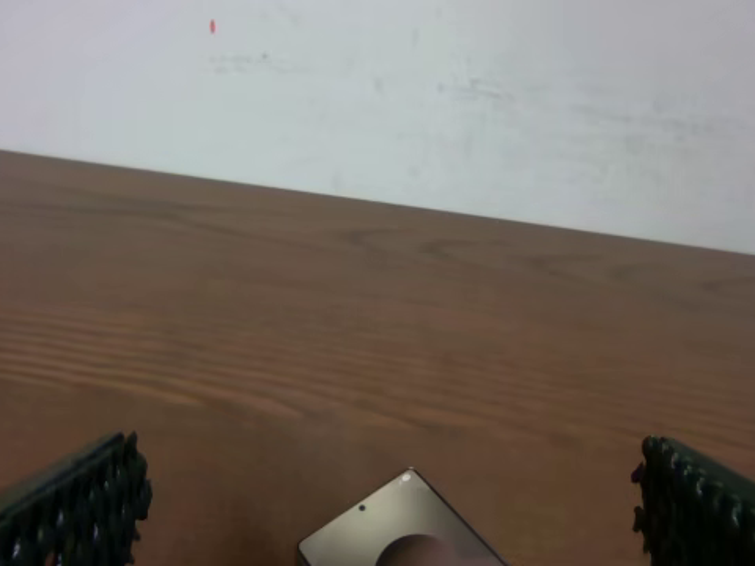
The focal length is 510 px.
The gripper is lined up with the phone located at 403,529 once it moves 0.1 cm right and 15.1 cm down.
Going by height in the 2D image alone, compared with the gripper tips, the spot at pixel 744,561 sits lower.
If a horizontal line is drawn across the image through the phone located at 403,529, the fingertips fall above it.
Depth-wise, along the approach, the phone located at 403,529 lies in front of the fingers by 10.5 cm.
